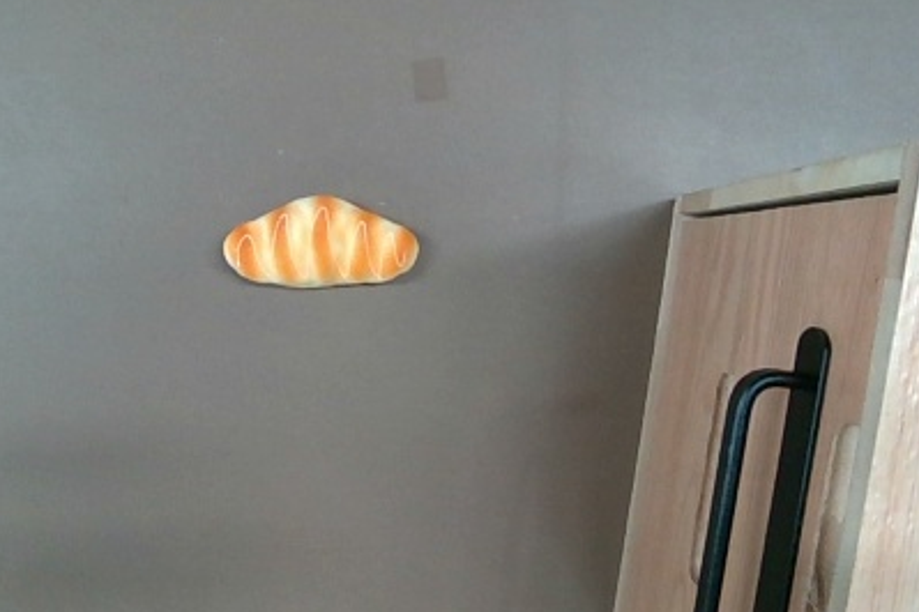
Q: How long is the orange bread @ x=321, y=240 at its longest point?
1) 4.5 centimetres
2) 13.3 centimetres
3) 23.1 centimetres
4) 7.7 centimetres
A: 2)
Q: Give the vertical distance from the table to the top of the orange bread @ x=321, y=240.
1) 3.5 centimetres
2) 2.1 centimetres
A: 1)
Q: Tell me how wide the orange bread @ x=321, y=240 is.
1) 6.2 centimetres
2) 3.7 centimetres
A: 1)
